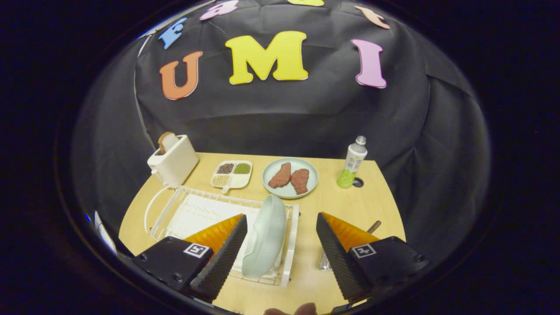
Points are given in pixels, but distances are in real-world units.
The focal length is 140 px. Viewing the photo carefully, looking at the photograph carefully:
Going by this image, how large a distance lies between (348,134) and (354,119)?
3.76 inches

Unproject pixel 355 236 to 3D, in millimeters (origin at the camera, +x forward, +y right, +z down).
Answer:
(86, 57, 70)

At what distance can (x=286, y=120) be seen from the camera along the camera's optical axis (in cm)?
62.9

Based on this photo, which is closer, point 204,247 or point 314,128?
point 204,247

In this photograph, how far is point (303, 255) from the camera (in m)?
0.281

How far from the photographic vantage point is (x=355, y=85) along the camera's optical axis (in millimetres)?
477

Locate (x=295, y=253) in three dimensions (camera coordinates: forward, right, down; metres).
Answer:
(0.288, 0.031, 0.277)

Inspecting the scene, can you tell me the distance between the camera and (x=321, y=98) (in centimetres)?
54.7

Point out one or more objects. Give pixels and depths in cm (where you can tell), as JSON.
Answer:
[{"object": "pale green plate", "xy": [265, 236]}, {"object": "green drink bottle", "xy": [352, 162], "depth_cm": 40.0}, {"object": "white wire dish rack", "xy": [292, 245]}, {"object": "wooden table", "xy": [350, 205], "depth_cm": 40.7}, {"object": "clear basket", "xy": [323, 261]}, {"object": "white toaster", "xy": [173, 160], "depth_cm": 41.8}]

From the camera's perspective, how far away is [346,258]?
61 millimetres

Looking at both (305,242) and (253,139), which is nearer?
(305,242)

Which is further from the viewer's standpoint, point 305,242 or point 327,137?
point 327,137

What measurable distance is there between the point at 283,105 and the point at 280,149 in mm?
266

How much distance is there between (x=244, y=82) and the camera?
51.1 cm

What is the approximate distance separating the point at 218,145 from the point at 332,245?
31.08 inches

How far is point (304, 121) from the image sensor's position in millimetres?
627

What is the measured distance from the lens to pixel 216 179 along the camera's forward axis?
1.683 feet

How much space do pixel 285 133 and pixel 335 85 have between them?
35.8cm
